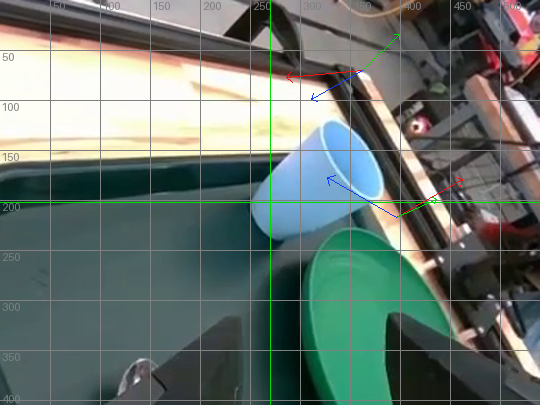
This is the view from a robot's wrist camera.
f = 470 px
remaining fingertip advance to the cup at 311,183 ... 27 cm
